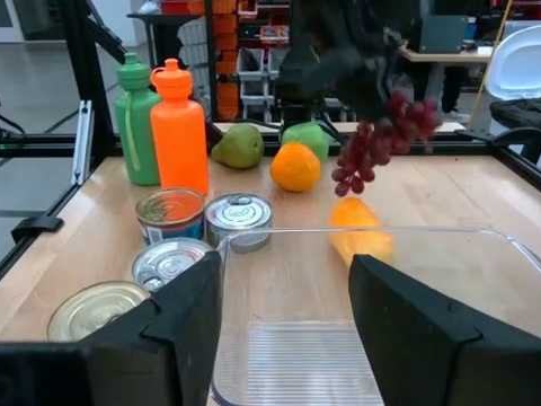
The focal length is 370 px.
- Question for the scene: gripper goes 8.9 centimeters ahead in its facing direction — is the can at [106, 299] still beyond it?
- Yes.
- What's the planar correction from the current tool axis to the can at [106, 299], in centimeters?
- It's 13.6 centimeters to the left and 13.2 centimeters down.
